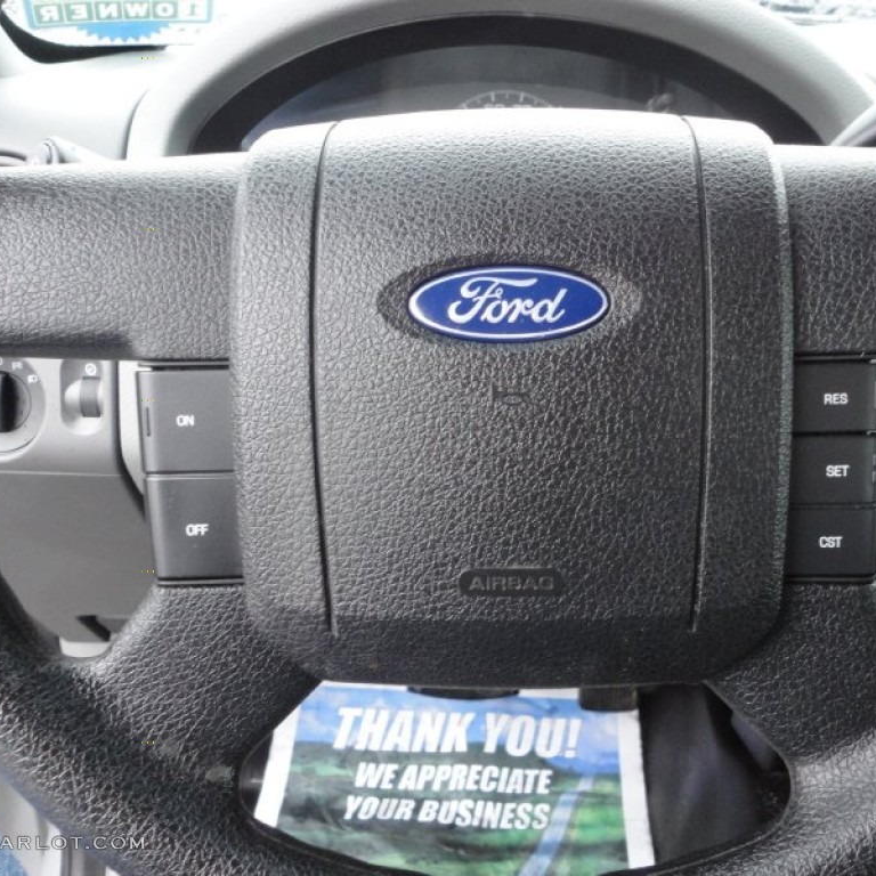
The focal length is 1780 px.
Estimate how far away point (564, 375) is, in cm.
52.4
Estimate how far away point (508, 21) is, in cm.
82.2
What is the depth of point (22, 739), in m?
0.539
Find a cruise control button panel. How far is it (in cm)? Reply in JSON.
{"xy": [837, 468], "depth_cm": 54.8}
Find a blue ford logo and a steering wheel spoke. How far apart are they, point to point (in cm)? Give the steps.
Blue ford logo: pixel (507, 305), depth: about 52.3 cm
Steering wheel spoke: pixel (830, 671), depth: about 55.1 cm
Gap across the image: about 15.0 cm
Depth gap = 55.1 - 52.3 = 2.8 cm
Distance = sqrt(gap across the image^2 + depth gap^2) = sqrt(15.0^2 + 2.8^2) = 15.3 cm
